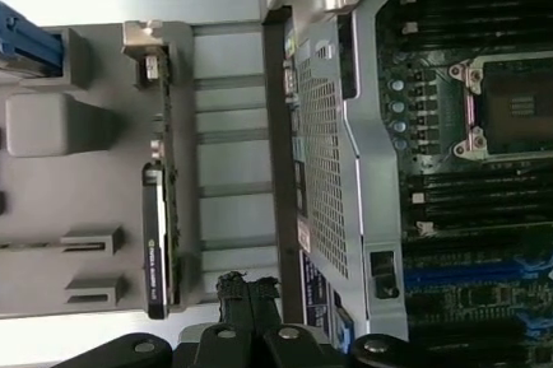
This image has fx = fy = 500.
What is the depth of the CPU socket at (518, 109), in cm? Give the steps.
Physical span ≈ 7.5 cm
Endpoints: (516, 53), (521, 159)
Apparent span = √((521 − 516)² + (159 − 53)²) = 106 px
Depth = focal length × physical span ÷ apparent span = 500 × 7.5 ÷ 106 = 35.4 cm
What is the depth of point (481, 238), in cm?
35.6
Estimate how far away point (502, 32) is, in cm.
35.1
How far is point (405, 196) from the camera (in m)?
0.353
